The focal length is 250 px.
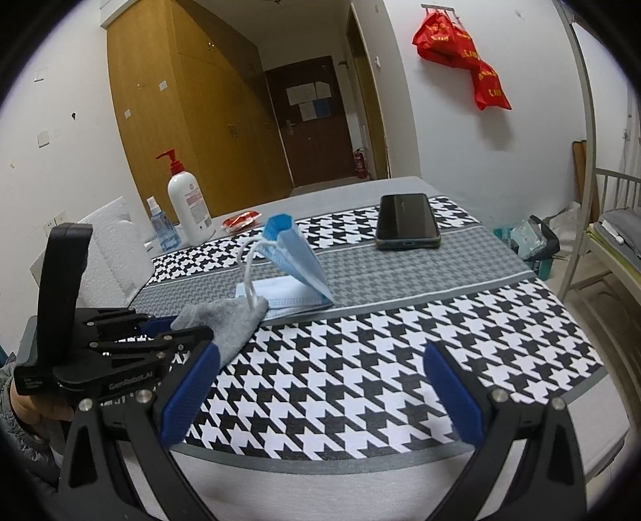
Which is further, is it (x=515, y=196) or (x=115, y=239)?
(x=515, y=196)

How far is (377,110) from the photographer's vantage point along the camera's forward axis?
2.183 metres

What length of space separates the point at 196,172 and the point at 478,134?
170.2cm

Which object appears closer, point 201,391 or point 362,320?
point 201,391

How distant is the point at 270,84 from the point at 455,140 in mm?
3248

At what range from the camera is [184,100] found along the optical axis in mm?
1096

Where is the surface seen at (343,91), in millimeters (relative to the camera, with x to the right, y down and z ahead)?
(344, -2727, 2946)

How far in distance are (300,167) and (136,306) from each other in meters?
3.821

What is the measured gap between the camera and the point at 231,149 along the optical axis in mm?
1769

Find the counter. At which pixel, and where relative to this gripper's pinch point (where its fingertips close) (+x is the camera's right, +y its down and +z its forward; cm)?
(360, 360), offset (2.7, 2.5, 3.4)

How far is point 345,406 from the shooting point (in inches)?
5.36

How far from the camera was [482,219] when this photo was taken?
1272mm

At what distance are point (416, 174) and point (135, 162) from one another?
1.888m

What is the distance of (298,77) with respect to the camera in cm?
284.6

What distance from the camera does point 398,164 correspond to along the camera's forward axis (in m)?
1.606

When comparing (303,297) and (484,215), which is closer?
(303,297)

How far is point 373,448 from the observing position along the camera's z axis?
0.109 m

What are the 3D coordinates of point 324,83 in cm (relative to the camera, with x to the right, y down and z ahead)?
(5.5, -284.8, 288.7)
